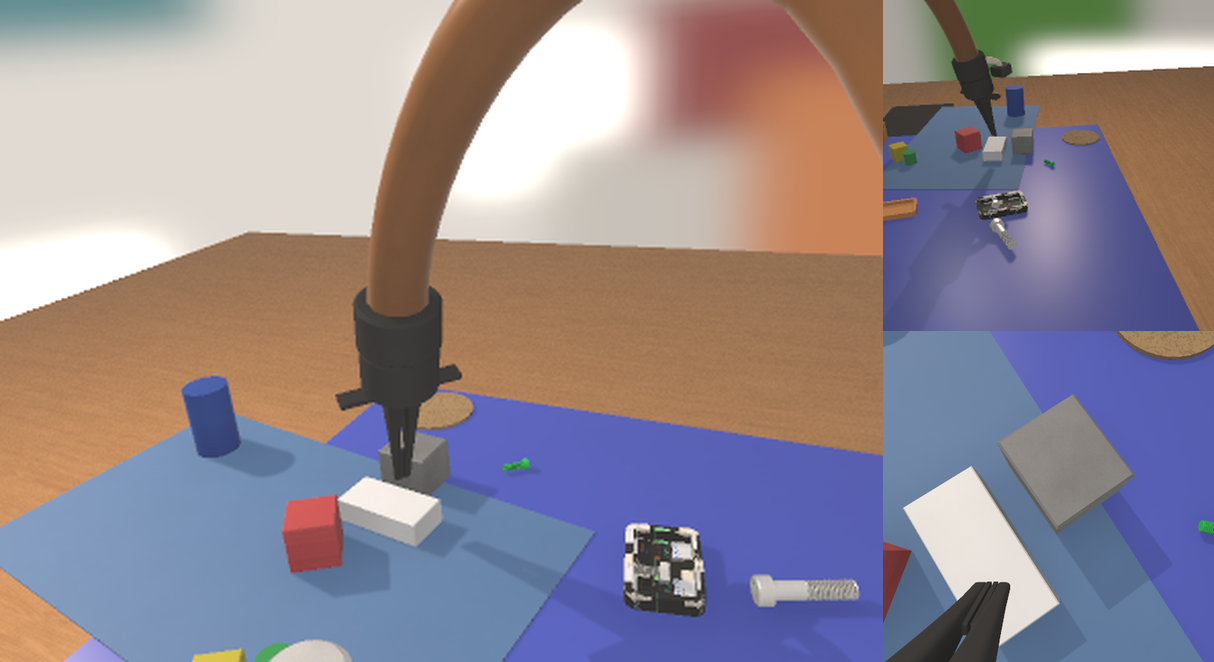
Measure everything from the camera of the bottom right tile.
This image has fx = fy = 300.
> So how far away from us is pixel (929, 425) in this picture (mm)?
220
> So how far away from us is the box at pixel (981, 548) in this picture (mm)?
178
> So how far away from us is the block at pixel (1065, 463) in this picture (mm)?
163
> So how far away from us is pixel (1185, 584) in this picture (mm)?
198
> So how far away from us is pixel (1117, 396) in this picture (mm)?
223
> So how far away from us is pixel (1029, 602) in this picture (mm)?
172
